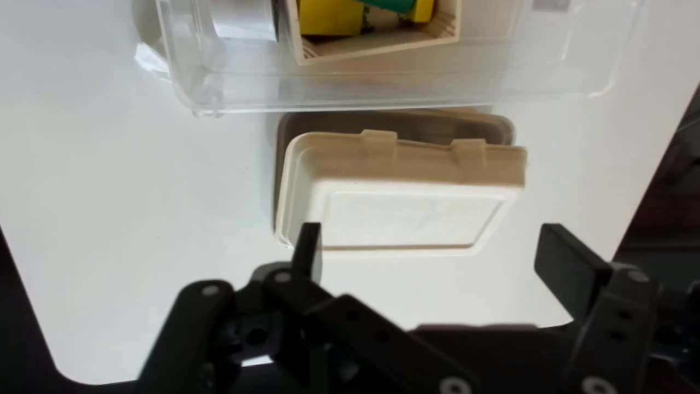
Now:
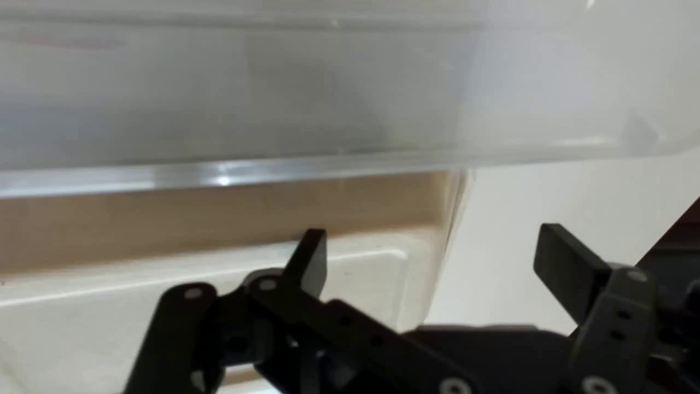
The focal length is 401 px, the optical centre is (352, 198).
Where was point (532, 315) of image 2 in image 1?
hidden
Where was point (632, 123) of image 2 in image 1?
[606, 112]
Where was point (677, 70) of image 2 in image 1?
[622, 81]
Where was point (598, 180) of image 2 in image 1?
[595, 148]
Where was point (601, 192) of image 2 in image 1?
[599, 156]
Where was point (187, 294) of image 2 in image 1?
on the gripper
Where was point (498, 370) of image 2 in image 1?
on the gripper
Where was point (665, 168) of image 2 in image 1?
[634, 139]
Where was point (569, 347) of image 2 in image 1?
on the gripper
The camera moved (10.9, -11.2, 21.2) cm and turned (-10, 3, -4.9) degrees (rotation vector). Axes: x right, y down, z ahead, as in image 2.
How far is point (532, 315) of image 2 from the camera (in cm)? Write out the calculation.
Match in image 1: hidden, so can't triangulate
Depth ≈ 41.3 cm
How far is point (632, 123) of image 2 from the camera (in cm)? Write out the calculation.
Match in image 1: (606, 112)
Lens distortion: small
Corrected for the turn = (606, 112) rotated by (10, -3, 4.9) degrees = (598, 61)
Parallax in y = 61 − 123 = -62 px
Pixels from centre = 61 − 198 = -137 px
Depth = (focal length × move down − pixels from centre × move ahead) / parallax = (401 × (-11.2) − (-137) × 21.2) / (-62) = (-4491.2 − (-2904.4)) / (-62) = -1586.8 / (-62) = 25.6 cm
